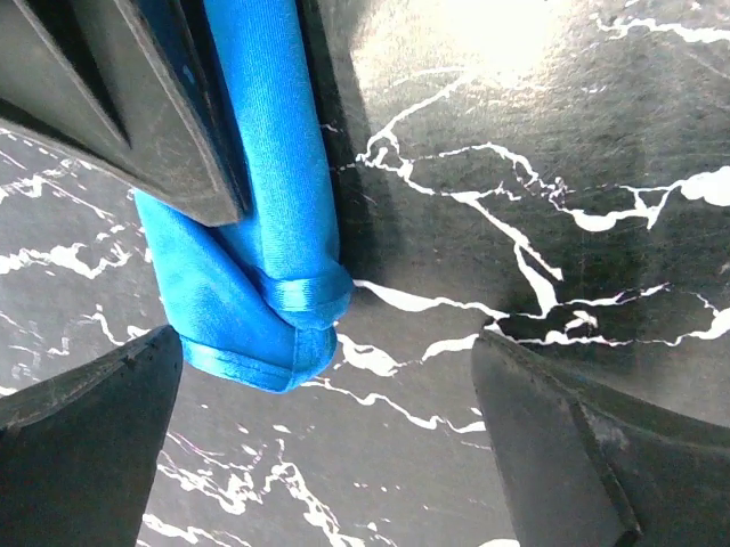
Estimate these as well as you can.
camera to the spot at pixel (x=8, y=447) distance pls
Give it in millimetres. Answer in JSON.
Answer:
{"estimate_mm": 67}
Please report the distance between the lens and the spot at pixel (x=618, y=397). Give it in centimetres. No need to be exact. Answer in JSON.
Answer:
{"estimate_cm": 10}
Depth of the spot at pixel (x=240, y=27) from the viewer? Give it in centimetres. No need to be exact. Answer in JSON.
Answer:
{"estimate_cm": 12}
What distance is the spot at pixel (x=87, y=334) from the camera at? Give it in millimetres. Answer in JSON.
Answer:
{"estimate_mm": 252}
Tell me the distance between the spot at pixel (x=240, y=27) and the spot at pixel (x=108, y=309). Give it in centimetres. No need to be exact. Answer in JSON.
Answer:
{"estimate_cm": 17}
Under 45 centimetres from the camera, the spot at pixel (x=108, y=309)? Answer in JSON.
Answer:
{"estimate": true}
